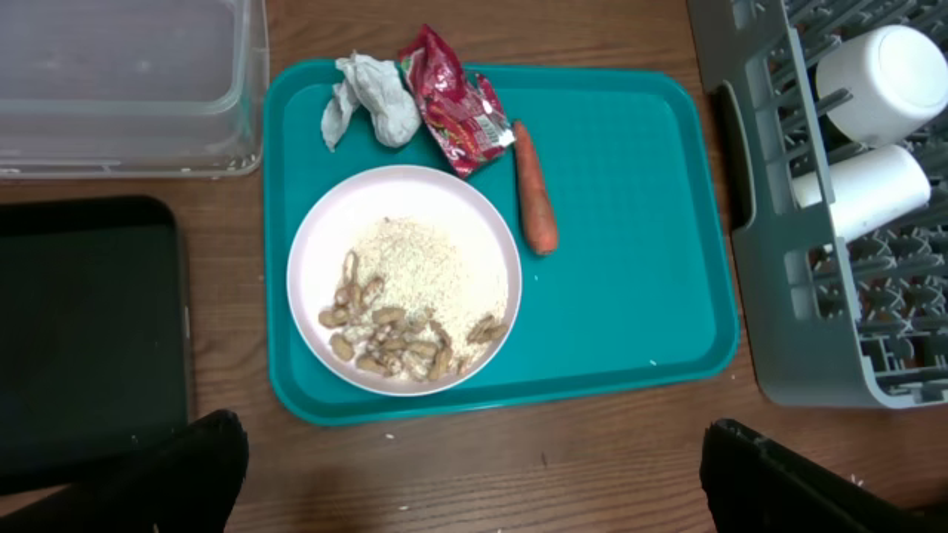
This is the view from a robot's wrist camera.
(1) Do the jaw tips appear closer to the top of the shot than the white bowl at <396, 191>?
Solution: No.
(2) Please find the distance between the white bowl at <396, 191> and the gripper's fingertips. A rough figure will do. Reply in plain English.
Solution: The gap between the jaw tips and the white bowl at <396, 191> is about 33 centimeters.
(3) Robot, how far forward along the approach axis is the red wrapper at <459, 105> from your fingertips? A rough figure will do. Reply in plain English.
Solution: Ignoring sideways offset, the red wrapper at <459, 105> is ahead of the fingertips along the tool axis by 38 centimeters.
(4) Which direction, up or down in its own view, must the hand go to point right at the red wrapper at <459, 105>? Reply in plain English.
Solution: In image space, the end effector points at the red wrapper at <459, 105> after moving up.
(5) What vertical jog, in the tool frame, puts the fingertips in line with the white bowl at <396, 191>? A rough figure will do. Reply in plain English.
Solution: In the gripper frame, the vertical correction needed to align with the white bowl at <396, 191> is 5 centimeters down.
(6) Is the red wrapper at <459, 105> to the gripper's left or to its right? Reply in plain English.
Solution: The side of the gripper that the red wrapper at <459, 105> is on is the left.
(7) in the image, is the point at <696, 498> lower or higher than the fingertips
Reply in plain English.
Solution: The point at <696, 498> is lower in the image.
